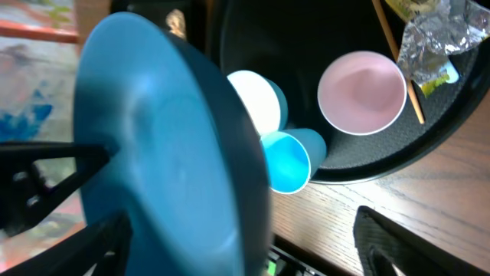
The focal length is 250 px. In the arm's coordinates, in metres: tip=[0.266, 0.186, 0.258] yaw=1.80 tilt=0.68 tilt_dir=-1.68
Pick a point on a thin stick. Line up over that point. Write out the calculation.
Thin stick: at (393, 47)
Going straight down, the gripper lands at: (376, 127)
Gap right in the image ≈ 0.009 m
Gap up in the image ≈ 0.092 m
Image right, in the arm's axes = (cos(yaw), sin(yaw)) = (cos(1.80), sin(1.80)) = (-0.227, 0.974)
Image up, in the arm's axes = (-sin(yaw), cos(yaw)) = (-0.974, -0.227)
Move = gap right · image right + gap up · image up = 0.009 · (-0.227, 0.974) + 0.092 · (-0.974, -0.227) = (-0.092, -0.012) m
Goal = tip + move = (0.266, 0.186) + (-0.092, -0.012) = (0.174, 0.174) m
Length of the move = √((-0.092)² + (-0.012)²) = 0.093 m
Lined up to begin with (within 0.02 m)? 0.093 ≥ 0.02, so no
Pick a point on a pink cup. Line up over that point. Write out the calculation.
Pink cup: at (363, 84)
Going straight down, the gripper lands at: (376, 127)
Gap right in the image ≈ -0.005 m
Gap up in the image ≈ 0.053 m
Image right, in the arm's axes = (cos(yaw), sin(yaw)) = (cos(1.80), sin(1.80)) = (-0.227, 0.974)
Image up, in the arm's axes = (-sin(yaw), cos(yaw)) = (-0.974, -0.227)
Move = gap right · image right + gap up · image up = -0.005 · (-0.227, 0.974) + 0.053 · (-0.974, -0.227) = (-0.050, -0.017) m
Goal = tip + move = (0.266, 0.186) + (-0.050, -0.017) = (0.216, 0.169) m
Length of the move = √((-0.050)² + (-0.017)²) = 0.053 m
Lined up to begin with (within 0.02 m)? 0.053 ≥ 0.02, so no
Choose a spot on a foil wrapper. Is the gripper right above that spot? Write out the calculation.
Foil wrapper: at (446, 31)
Going straight down, the gripper lands at: (376, 127)
Gap right in the image ≈ 0.052 m
Gap up in the image ≈ 0.101 m
Image right, in the arm's axes = (cos(yaw), sin(yaw)) = (cos(1.80), sin(1.80)) = (-0.227, 0.974)
Image up, in the arm's axes = (-sin(yaw), cos(yaw)) = (-0.974, -0.227)
Move = gap right · image right + gap up · image up = 0.052 · (-0.227, 0.974) + 0.101 · (-0.974, -0.227) = (-0.110, 0.028) m
Goal = tip + move = (0.266, 0.186) + (-0.110, 0.028) = (0.156, 0.214) m
Length of the move = √((-0.110)² + 0.028²) = 0.114 m
Lined up (within 0.02 m)? 0.114 ≥ 0.02, so no
